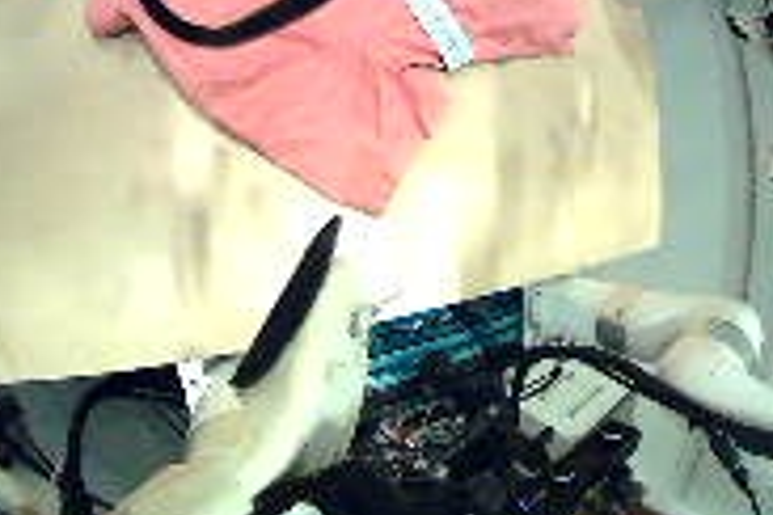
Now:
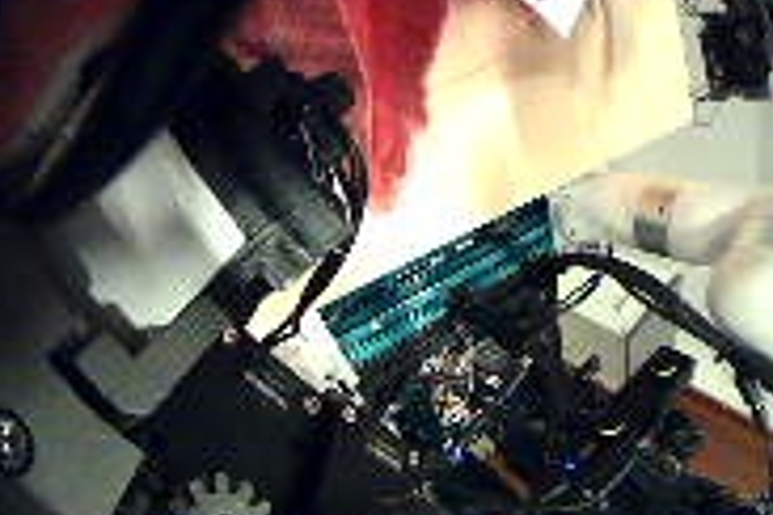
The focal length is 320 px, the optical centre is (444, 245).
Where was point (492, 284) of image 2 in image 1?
[460, 359]
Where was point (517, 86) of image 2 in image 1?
[514, 186]
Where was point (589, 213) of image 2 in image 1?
[557, 312]
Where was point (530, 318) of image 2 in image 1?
[492, 393]
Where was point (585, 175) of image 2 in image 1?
[558, 276]
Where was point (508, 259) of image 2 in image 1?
[479, 338]
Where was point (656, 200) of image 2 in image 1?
[618, 305]
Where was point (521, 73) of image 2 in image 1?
[519, 176]
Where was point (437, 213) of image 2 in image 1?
[429, 278]
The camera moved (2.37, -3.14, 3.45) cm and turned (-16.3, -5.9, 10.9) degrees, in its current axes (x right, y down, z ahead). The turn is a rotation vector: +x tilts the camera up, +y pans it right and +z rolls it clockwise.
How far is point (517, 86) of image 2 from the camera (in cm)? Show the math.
Same point in image 1: (514, 186)
Lens distortion: too large to triangulate
Depth: about 30.7 cm
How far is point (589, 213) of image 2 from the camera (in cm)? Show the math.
Same point in image 1: (557, 312)
Lens distortion: too large to triangulate
Depth: about 40.2 cm
